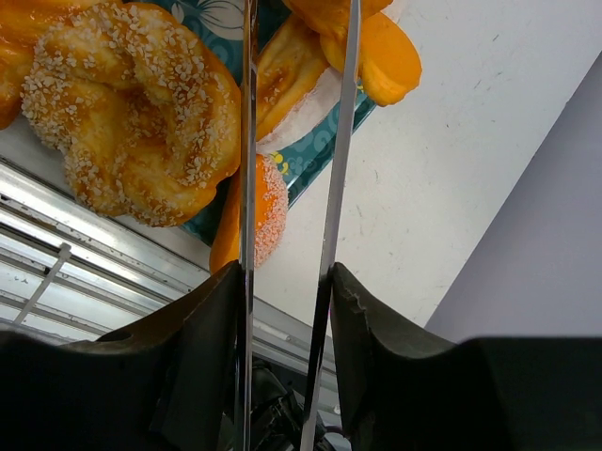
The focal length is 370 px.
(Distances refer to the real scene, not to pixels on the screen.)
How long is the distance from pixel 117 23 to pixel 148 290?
0.742ft

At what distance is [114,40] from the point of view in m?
0.18

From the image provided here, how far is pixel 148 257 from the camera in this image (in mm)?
327

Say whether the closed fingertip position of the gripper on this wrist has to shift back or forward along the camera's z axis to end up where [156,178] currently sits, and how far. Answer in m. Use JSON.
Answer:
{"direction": "forward", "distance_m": 0.064}

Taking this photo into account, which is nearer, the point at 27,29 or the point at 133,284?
the point at 27,29

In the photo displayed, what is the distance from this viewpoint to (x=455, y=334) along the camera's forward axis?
56.3 cm

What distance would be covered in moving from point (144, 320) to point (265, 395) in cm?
29.8

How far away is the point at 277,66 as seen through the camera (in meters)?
0.28

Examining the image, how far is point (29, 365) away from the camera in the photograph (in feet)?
0.11

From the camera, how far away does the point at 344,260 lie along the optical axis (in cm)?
43.7

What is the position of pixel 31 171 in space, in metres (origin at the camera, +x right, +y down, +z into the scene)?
(-0.195, -0.043, 0.263)

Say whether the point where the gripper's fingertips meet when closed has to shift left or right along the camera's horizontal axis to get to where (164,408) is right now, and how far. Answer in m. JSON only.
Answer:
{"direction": "left", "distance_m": 0.016}

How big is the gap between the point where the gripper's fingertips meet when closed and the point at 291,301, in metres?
0.27

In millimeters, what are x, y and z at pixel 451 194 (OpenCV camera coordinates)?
(205, -50, 499)

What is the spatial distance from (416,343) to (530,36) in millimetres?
579

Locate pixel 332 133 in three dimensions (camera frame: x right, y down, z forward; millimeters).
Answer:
(32, -99, 374)

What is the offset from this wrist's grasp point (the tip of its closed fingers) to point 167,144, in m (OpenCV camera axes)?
(-0.071, -0.067, 0.064)

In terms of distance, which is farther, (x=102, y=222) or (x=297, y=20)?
(x=102, y=222)

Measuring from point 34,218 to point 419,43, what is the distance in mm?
405

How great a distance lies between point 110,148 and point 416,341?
0.687 ft

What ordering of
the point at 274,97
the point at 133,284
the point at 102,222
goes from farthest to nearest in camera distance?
the point at 133,284 > the point at 102,222 > the point at 274,97

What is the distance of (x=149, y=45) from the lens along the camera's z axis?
181 millimetres

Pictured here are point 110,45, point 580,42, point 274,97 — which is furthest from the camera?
point 580,42

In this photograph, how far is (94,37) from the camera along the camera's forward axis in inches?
7.15

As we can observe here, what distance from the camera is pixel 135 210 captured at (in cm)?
21.9

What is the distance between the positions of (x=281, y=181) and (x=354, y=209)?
0.14 m

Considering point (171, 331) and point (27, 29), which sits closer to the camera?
point (171, 331)
